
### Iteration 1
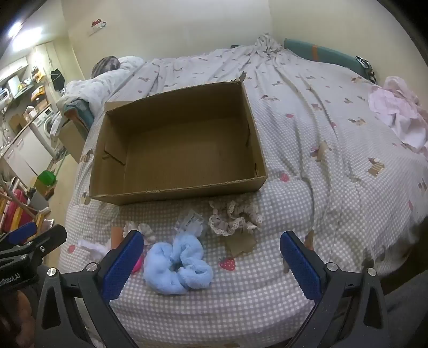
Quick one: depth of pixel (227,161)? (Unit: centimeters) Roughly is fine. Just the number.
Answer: 31

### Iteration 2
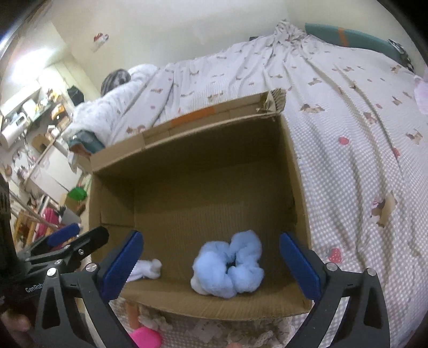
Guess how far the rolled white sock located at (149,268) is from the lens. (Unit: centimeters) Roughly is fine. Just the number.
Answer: 23
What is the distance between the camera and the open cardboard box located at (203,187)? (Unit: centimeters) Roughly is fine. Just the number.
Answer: 26
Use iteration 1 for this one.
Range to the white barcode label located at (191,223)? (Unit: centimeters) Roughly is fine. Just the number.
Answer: 24
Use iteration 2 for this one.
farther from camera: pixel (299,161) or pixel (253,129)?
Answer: pixel (299,161)

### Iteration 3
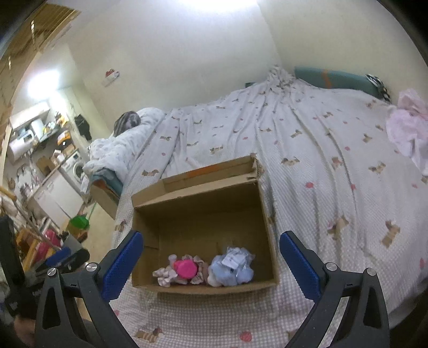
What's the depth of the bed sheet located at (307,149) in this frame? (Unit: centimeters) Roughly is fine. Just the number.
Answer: 50
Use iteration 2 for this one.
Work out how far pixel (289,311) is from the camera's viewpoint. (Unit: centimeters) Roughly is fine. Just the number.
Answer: 10
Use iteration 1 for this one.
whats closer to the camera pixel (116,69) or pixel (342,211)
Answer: pixel (342,211)
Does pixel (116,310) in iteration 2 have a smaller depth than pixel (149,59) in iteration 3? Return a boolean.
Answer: true
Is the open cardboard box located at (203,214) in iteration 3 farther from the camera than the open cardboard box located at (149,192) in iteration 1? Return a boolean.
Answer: true
